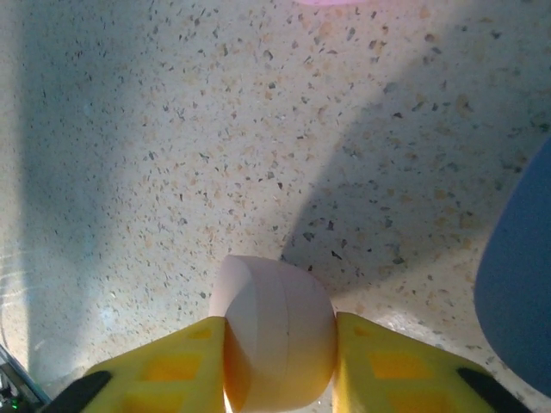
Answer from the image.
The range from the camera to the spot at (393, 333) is 3.1 in.
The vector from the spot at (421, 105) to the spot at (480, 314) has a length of 2.3 in.
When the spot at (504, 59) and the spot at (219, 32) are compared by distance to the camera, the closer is the spot at (504, 59).
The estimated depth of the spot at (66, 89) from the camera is 8.6 in.
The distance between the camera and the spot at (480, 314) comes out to 3.5 in.
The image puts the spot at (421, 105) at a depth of 3.6 in.
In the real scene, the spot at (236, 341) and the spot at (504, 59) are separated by 3.7 in, point to point.
